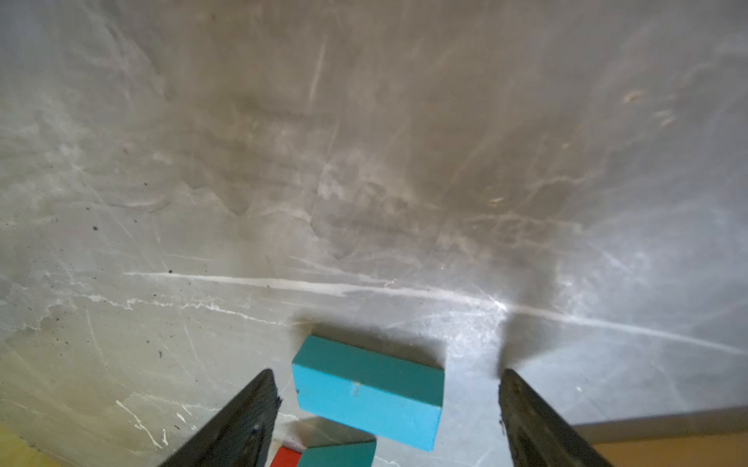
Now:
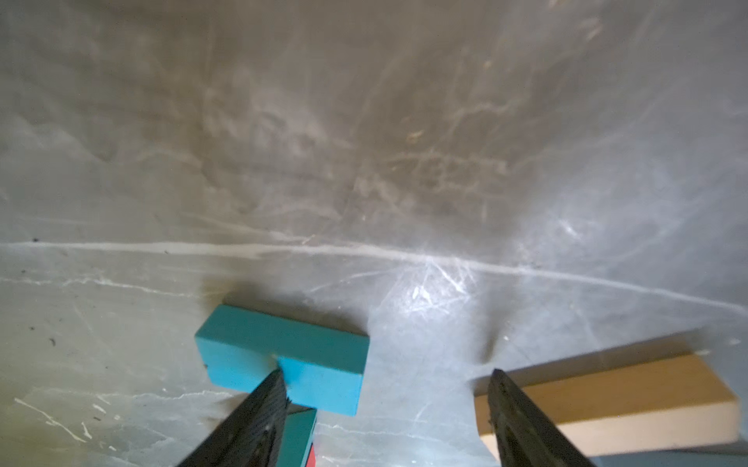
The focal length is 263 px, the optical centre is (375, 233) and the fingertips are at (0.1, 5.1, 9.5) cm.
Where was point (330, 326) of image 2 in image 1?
[407, 360]
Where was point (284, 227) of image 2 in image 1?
[370, 271]
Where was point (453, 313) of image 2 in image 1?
[522, 359]
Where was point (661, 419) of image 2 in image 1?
out of view
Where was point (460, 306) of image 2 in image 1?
[530, 353]
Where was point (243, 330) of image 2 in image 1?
[326, 359]
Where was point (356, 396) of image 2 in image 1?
[434, 429]
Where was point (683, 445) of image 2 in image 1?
out of view
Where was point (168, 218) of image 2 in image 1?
[275, 259]
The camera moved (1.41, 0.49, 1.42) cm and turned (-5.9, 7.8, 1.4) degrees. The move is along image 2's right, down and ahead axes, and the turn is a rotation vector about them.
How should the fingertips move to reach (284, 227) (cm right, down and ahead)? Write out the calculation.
Same point in image 1: (370, 271)
Lens distortion: small
Without the rotation = (370, 271) rotated by (5.9, -7.8, -1.4) degrees = (335, 244)
Shift in x = 335 - 284 = 51 px
Pixels from centre = 335 - 375 = -40 px
Depth = (focal length · move right - pixels from centre · move ahead) / shift = (263 · 1.41 - (-40) · 1.42) / 51 = (370.83 - (-56.8)) / 51 = 427.63 / 51 = 8.4 cm
Right of the camera = (x - centre x) · depth / focal length = (284 - 375) · 8.4 / 263 = -2.9 cm
Down from the camera = (y - centre y) · depth / focal length = (227 - 233) · 8.4 / 263 = -0.2 cm
Offset = (right, down, depth) - fingertips = (-2.9, -0.2, 8.4) - (0.1, 5.1, 9.5) = (-3.0, -5.3, -1.1) cm
Between the fingers? no
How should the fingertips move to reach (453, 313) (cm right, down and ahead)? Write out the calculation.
Same point in image 1: (522, 359)
Lens distortion: small
Without the rotation = (522, 359) rotated by (5.9, -7.8, -1.4) degrees = (476, 318)
Shift in x = 476 - 453 = 23 px
Pixels from centre = 476 - 375 = 101 px
Depth = (focal length · move right - pixels from centre · move ahead) / shift = (263 · 1.41 - 101 · 1.42) / 23 = (370.83 - 143.42) / 23 = 227.41 / 23 = 9.9 cm
Right of the camera ≈ 2.9 cm
Down from the camera ≈ 2.8 cm
Offset = (right, down, depth) - fingertips = (2.9, 2.8, 9.9) - (0.1, 5.1, 9.5) = (2.8, -2.3, 0.4) cm
Between the fingers? no
